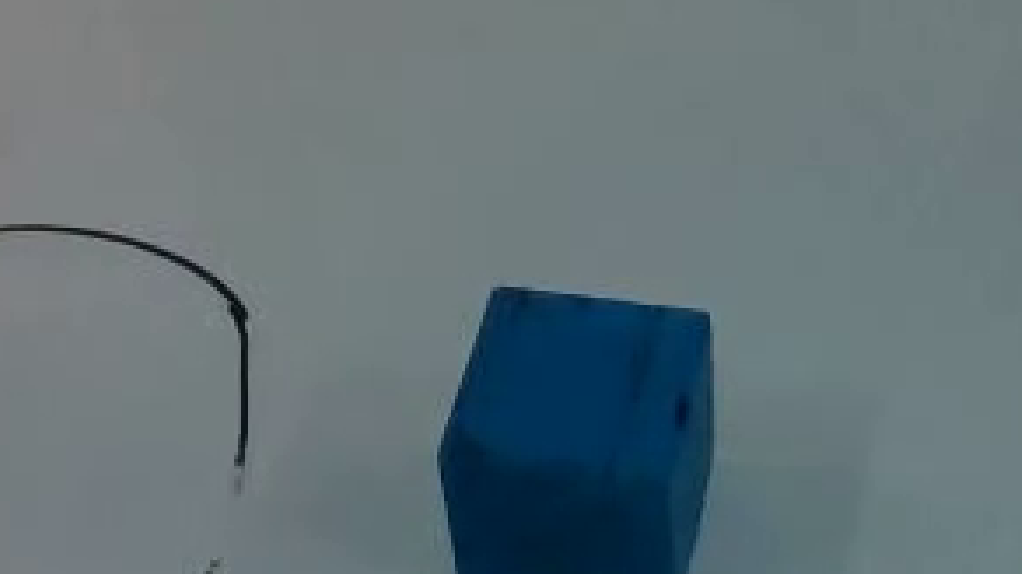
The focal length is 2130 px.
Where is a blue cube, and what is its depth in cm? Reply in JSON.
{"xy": [582, 446], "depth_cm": 43.2}
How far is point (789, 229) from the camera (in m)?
0.55
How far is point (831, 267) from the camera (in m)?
0.54
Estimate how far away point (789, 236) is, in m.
0.55
